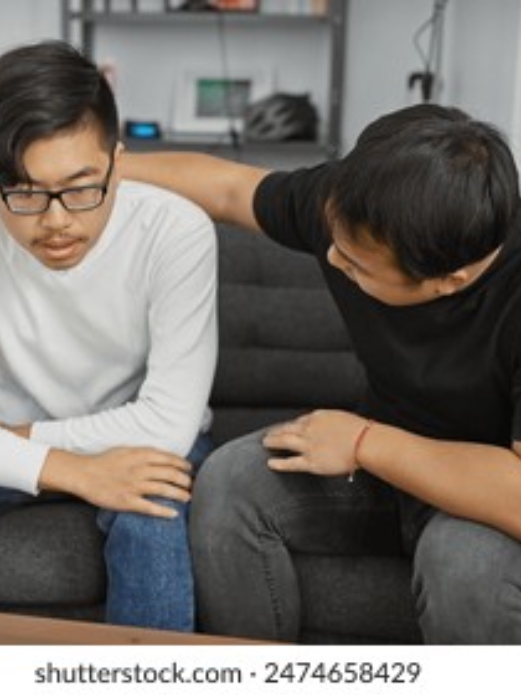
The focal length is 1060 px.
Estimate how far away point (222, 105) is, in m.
4.168
